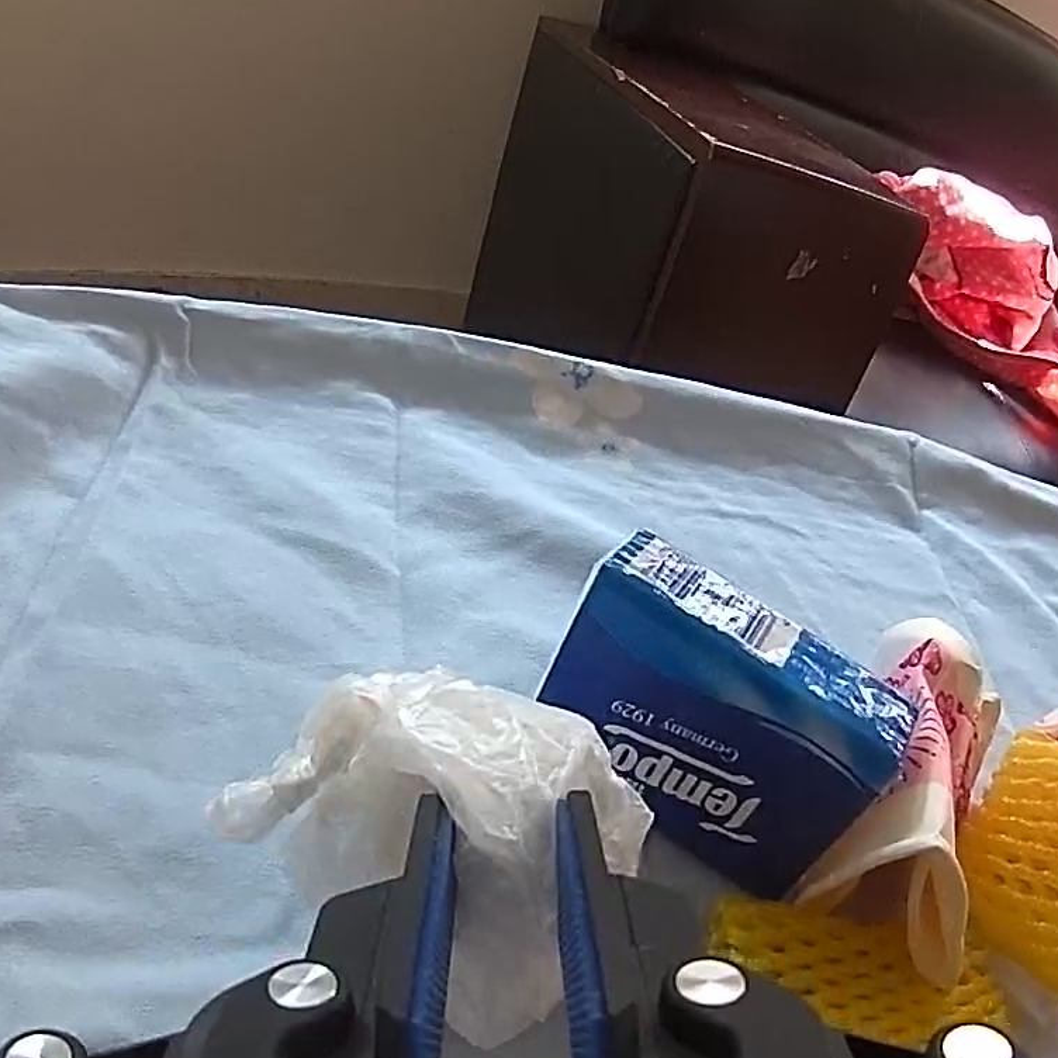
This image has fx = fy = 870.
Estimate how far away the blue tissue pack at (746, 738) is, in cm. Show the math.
Physical span ≈ 7.1 cm
Opposite edges: (573, 621), (858, 815)
Span in pixels = √((858 - 573)² + (815 - 621)²) = 345 px
Depth = focal length × physical span / span in pixels = 870 × 7.1 / 345 = 17.9 cm
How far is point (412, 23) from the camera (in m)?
0.943
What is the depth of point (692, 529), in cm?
28.0
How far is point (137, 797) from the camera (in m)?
0.170
